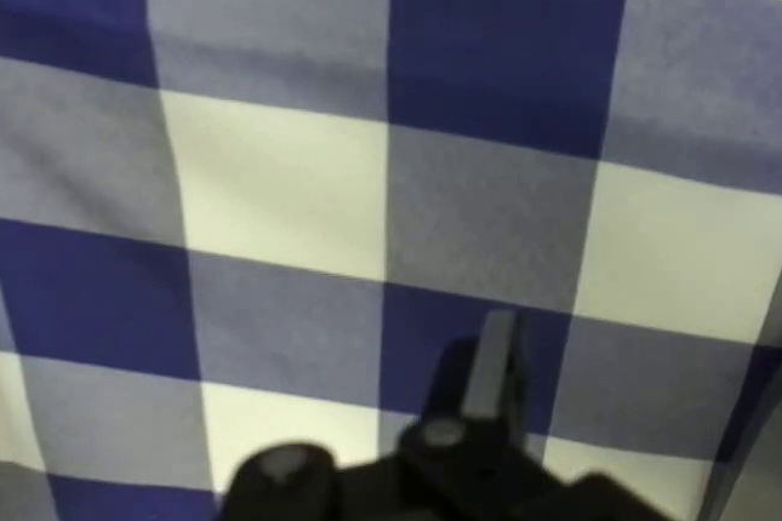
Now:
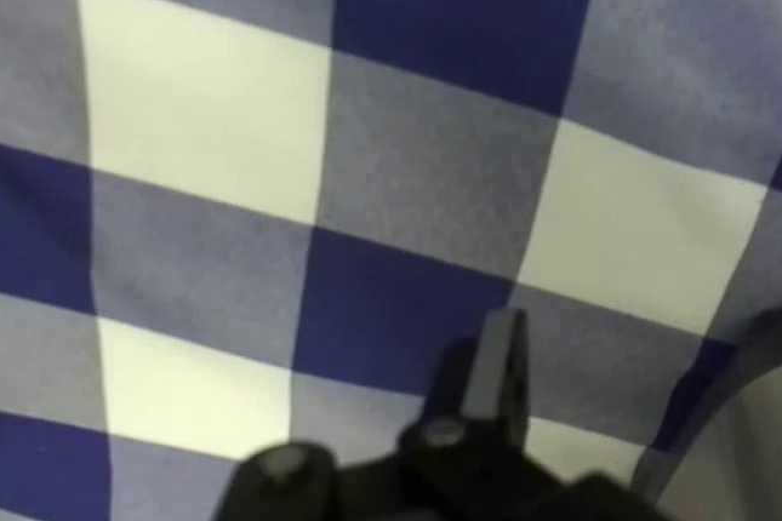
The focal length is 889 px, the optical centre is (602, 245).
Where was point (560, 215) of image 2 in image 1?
[612, 248]
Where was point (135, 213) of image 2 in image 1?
[229, 285]
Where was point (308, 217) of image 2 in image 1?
[379, 274]
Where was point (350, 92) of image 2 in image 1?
[407, 160]
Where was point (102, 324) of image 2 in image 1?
[206, 388]
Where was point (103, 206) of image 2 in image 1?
[201, 281]
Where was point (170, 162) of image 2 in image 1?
[255, 238]
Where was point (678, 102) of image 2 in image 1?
[710, 133]
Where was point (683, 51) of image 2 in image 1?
[709, 86]
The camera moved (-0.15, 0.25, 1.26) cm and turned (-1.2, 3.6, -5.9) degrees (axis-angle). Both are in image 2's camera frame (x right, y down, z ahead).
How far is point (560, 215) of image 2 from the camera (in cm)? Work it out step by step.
Match in image 1: (612, 248)
Lens distortion: small
Without the rotation = (612, 248) rotated by (1.2, -3.6, 5.9) degrees = (557, 228)
Shift in y = 228 - 215 = 13 px
Pixels from centre = 228 - 245 = -17 px
Depth = (focal length · move down - pixels from centre · move ahead) / shift = (889 · 0.25 - (-17) · 1.26) / 13 = (222.25 - (-21.42)) / 13 = 243.67 / 13 = 18.7 cm
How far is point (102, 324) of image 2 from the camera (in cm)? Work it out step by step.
Match in image 1: (206, 388)
Lens distortion: small
Without the rotation = (206, 388) rotated by (1.2, -3.6, 5.9) degrees = (126, 328)
Shift in x = 126 - 102 = 24 px
Pixels from centre = 126 - 602 = -476 px
Depth = (focal length · move right - pixels from centre · move ahead) / shift = (889 · (-0.15) - (-476) · 1.26) / 24 = (-133.35 - (-599.76)) / 24 = 466.41 / 24 = 19.4 cm
